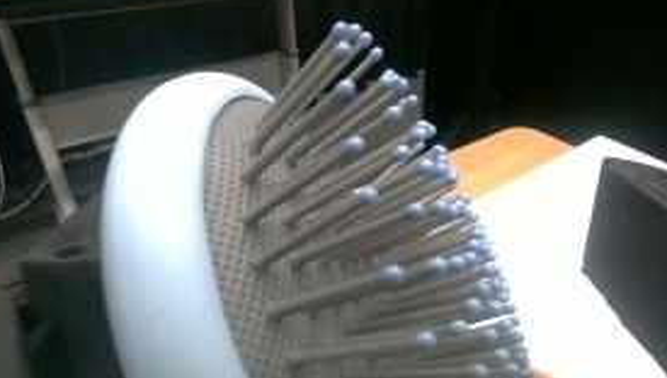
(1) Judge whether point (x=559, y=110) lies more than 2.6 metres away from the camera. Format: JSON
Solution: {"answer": false}
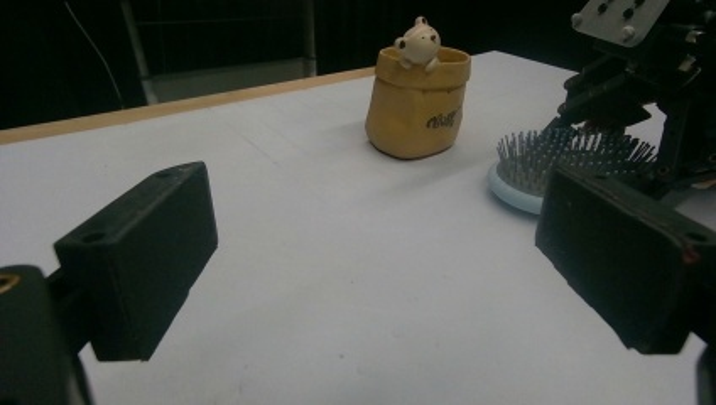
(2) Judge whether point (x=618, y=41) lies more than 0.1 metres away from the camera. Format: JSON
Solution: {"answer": true}
